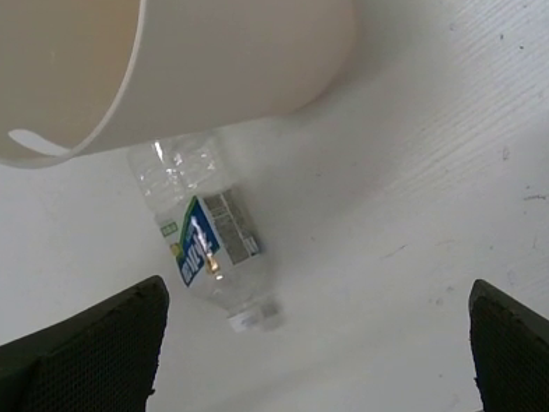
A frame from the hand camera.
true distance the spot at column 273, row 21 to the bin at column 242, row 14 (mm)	35
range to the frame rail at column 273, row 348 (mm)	not in this picture
